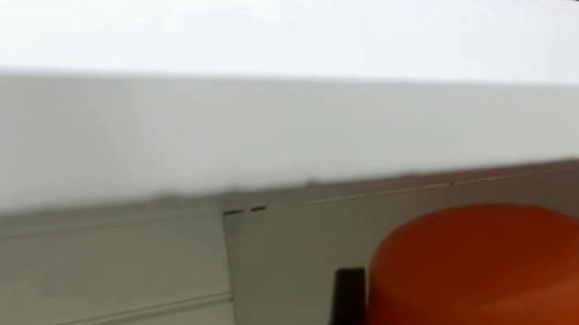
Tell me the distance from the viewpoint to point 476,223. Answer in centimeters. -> around 16.7 centimeters
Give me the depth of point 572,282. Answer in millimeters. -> around 140 millimeters
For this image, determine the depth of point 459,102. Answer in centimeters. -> around 8.9 centimeters
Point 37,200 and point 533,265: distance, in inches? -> around 4.6 inches
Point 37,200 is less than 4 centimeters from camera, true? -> no
